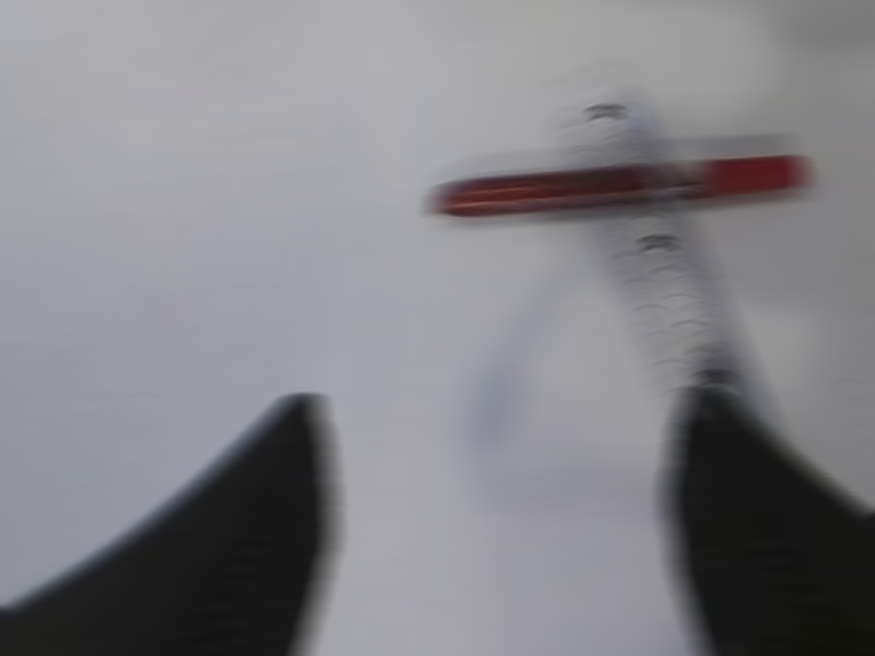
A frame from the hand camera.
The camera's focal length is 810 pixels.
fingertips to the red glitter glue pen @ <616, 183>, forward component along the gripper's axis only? 170 mm.
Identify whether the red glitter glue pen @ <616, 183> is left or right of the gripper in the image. Right.
